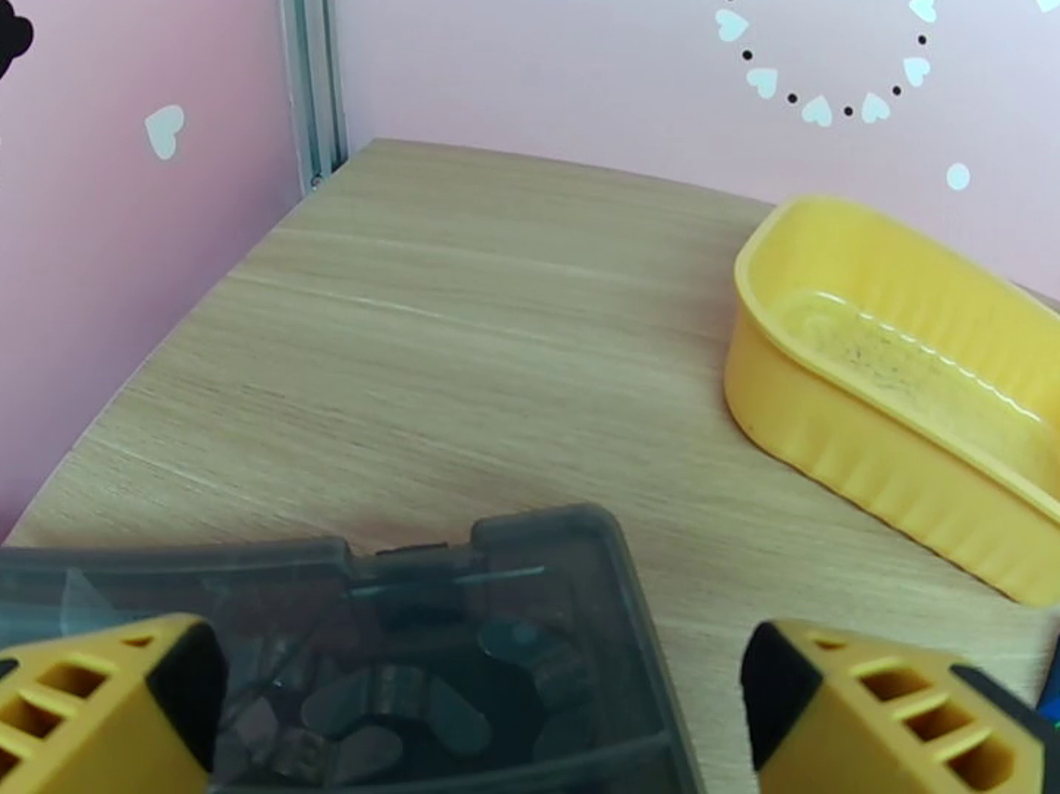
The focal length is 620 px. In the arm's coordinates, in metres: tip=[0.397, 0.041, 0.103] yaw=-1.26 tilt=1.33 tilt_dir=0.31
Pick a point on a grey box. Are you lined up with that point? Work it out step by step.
Grey box: at (532, 561)
Spot straight below the gripper: (485, 766)
Offset right in the image ≈ 0.011 m
Offset up in the image ≈ 0.040 m
Image right, in the arm's axes = (cos(yaw), sin(yaw)) = (cos(-1.26), sin(-1.26)) = (0.306, -0.952)
Image up, in the arm's axes = (-sin(yaw), cos(yaw)) = (0.952, 0.306)
Move = offset right × image right + offset up × image up = 0.011 × (0.306, -0.952) + 0.040 × (0.952, 0.306) = (0.041, 0.002) m
New position = tip + move = (0.397, 0.041) + (0.041, 0.002) = (0.438, 0.043) m
Length of the move = √(0.041² + 0.002²) = 0.041 m
Lined up (within 0.02 m)? 0.041 ≥ 0.02, so no
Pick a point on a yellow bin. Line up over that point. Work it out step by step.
Yellow bin: at (841, 416)
Spot straight below the gripper: (485, 766)
Offset right in the image ≈ 0.129 m
Offset up in the image ≈ 0.095 m
Image right, in the arm's axes = (cos(yaw), sin(yaw)) = (cos(-1.26), sin(-1.26)) = (0.306, -0.952)
Image up, in the arm's axes = (-sin(yaw), cos(yaw)) = (0.952, 0.306)
Move = offset right × image right + offset up × image up = 0.129 × (0.306, -0.952) + 0.095 × (0.952, 0.306) = (0.130, -0.094) m
New position = tip + move = (0.397, 0.041) + (0.130, -0.094) = (0.527, -0.053) m
Length of the move = √(0.130² + (-0.094)²) = 0.160 m
Already lined up (within 0.02 m)? 0.160 ≥ 0.02, so no
